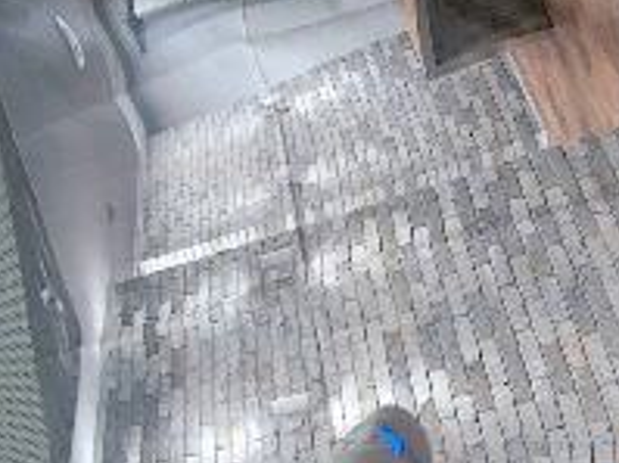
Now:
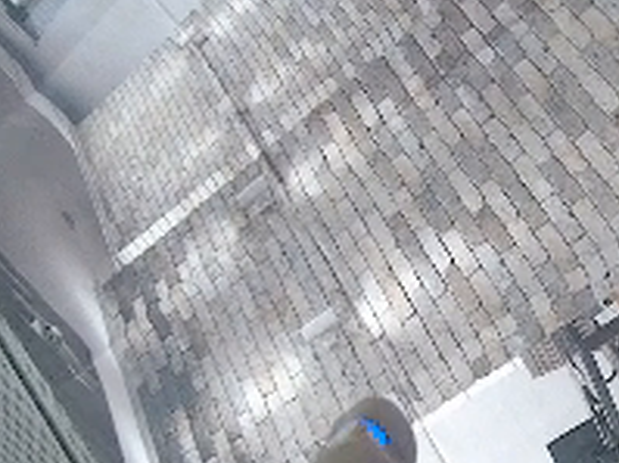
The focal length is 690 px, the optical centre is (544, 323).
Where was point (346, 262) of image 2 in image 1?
[336, 358]
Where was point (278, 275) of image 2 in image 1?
[271, 342]
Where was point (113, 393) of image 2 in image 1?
[86, 385]
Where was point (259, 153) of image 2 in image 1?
[295, 227]
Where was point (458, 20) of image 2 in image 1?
[512, 186]
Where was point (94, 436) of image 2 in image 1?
[56, 417]
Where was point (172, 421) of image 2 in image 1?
[128, 434]
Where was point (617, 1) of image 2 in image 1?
out of view
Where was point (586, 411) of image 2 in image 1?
out of view
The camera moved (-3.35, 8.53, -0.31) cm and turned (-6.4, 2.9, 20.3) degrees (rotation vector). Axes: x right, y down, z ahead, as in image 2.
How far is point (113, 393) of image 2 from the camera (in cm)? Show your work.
Same point in image 1: (86, 385)
Lens distortion: small
With the camera's turn undone = (86, 385) rotated by (6.4, -2.9, -20.3) degrees = (81, 474)
Parallax in y = 474 - 393 = 81 px
Pixels from centre = 474 - 323 = 151 px
Depth = (focal length * move down - pixels from centre * move ahead) / parallax = (690 * 8.53 - 151 * (-0.31)) / 81 = (5885.7 - (-46.81)) / 81 = 5932.51 / 81 = 73.2 cm
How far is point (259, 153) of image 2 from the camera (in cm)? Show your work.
Same point in image 1: (295, 227)
Lens distortion: small, but non-square pixels can throw off triangulation
Depth: about 65.2 cm
